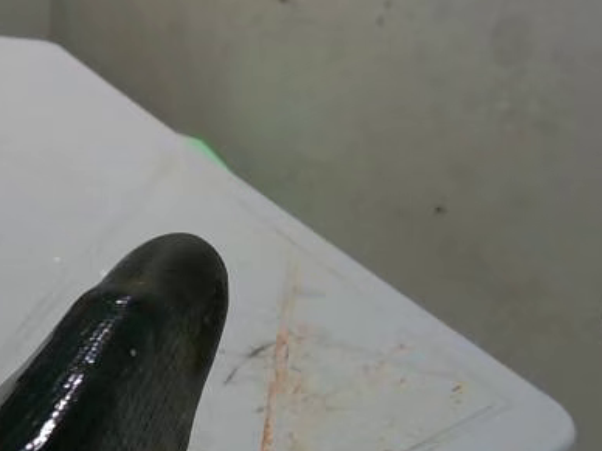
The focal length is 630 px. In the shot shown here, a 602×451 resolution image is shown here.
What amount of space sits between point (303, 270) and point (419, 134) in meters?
0.436

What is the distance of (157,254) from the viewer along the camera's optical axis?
95mm

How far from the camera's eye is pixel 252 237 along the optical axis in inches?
17.34

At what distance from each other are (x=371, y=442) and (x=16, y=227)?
0.822ft

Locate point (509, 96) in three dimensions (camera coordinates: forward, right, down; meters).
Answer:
(0.685, 0.237, -0.146)

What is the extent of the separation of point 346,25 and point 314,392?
0.667 metres

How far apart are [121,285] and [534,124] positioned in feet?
2.125

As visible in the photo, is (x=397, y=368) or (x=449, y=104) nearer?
(x=397, y=368)

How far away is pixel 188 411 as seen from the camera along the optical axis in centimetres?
8.9

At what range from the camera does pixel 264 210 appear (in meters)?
0.488

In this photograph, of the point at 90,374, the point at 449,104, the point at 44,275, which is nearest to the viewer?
the point at 90,374

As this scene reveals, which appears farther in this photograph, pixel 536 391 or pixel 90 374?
pixel 536 391

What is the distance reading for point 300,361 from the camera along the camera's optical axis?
0.322 m

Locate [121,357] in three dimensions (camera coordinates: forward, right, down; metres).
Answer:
(0.070, -0.019, 0.014)

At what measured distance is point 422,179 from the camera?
2.606 feet

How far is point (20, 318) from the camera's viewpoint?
12.46 inches

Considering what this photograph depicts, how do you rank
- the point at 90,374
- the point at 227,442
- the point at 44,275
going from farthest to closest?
the point at 44,275 > the point at 227,442 > the point at 90,374

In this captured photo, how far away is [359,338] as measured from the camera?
0.350 m

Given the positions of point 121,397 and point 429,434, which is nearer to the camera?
point 121,397

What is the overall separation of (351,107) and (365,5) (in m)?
0.138

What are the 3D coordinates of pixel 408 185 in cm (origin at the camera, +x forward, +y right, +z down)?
(81.2, 14.3, -5.3)

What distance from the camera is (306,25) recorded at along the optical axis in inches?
36.37

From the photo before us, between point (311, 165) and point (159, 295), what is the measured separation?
2.874 feet
